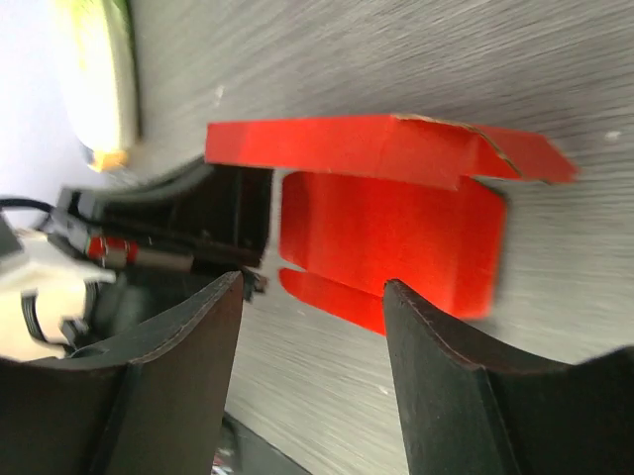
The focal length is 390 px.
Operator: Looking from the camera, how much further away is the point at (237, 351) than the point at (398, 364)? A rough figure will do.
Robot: Roughly 331 mm.
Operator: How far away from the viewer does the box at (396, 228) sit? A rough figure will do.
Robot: Roughly 225 mm.
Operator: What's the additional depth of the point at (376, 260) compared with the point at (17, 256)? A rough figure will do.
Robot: Roughly 99 mm.
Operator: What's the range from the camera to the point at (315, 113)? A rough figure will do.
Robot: Roughly 273 mm.
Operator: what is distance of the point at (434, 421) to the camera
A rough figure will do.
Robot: Roughly 83 mm.
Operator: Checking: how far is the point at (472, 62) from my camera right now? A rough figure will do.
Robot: Roughly 188 mm.
